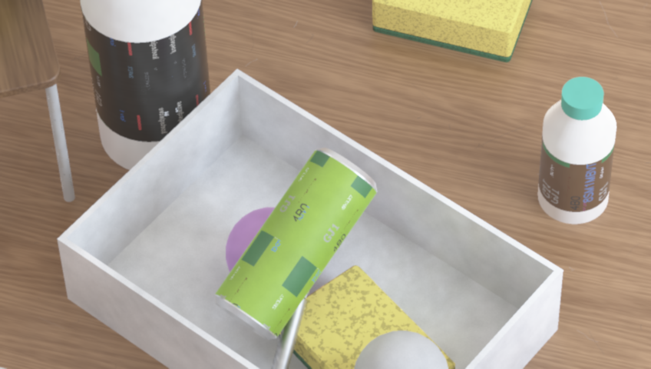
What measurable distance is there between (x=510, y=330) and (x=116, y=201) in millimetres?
307

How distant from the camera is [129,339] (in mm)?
1842

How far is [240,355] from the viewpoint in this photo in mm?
1831

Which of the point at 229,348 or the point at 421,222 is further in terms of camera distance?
the point at 421,222

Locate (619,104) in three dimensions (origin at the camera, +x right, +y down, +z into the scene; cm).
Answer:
(22.9, -6.2, 196.8)

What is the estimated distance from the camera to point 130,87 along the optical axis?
6.084 feet

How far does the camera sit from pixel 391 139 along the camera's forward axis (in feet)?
6.404

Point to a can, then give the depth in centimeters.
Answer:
[295,243], 176.1 centimeters

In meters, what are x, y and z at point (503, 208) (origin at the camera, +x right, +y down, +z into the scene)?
(0.134, 0.018, 1.909)

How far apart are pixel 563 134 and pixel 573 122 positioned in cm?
1.3

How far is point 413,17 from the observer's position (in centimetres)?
198.8

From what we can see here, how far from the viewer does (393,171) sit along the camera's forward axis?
1839 mm

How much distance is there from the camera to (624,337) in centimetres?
183.7

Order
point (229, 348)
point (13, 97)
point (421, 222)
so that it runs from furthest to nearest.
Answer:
point (13, 97)
point (421, 222)
point (229, 348)

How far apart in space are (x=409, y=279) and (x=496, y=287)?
6.5 centimetres

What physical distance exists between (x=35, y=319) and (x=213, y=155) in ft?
0.624

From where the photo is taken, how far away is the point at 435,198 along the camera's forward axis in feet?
5.986

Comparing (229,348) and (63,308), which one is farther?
(63,308)
